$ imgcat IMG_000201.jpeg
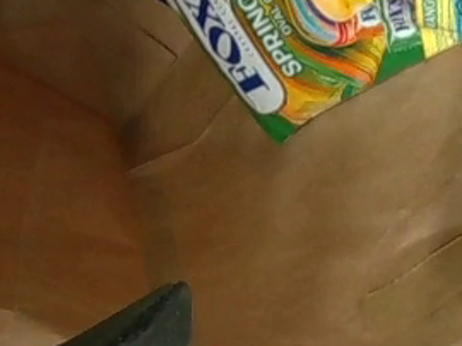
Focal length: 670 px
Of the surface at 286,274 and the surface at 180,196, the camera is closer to the surface at 286,274.
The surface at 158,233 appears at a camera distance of 0.384 m.
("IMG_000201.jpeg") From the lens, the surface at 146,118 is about 0.440 m away.
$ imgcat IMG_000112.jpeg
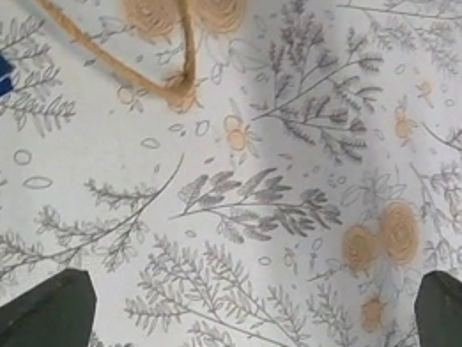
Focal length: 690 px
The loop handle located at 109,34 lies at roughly 0.299 m from the camera.
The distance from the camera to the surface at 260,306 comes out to 0.337 m.
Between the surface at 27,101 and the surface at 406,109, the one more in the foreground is the surface at 27,101.
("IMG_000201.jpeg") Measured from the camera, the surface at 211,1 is 0.328 m away.
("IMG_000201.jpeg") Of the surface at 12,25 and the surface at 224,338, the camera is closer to the surface at 224,338.
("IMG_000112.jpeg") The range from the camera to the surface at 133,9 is 0.309 m.
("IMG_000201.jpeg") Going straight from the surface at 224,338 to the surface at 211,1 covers 0.159 m.
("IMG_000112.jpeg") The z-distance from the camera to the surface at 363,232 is 0.395 m.
